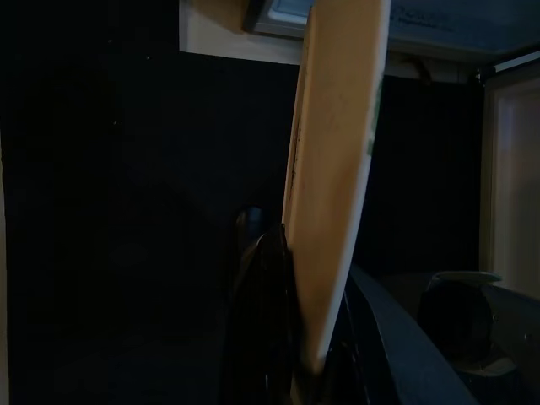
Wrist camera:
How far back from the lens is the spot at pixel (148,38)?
56.8 centimetres

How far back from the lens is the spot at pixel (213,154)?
60.8 centimetres

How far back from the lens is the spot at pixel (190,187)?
60.3 centimetres

